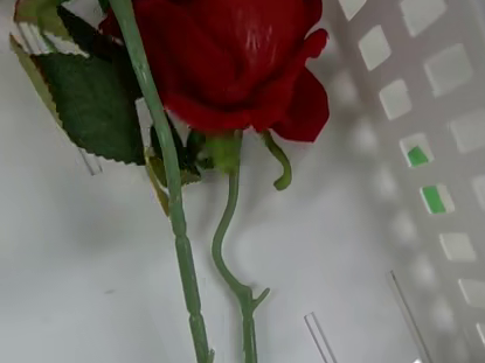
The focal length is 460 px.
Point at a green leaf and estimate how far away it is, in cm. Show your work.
Location: (92, 104)
Endpoints: (72, 55), (119, 162)
Apparent span = sqrt((119 - 72)^2 + (162 - 55)^2) = 117 px
Real span ≈ 3.8 cm
Depth = focal length * real span / apparent span = 460 * 3.8 / 117 = 14.9 cm
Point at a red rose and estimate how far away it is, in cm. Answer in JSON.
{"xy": [215, 36], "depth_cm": 15.1}
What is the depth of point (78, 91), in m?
0.156
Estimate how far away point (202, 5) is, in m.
0.148
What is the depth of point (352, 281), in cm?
23.1
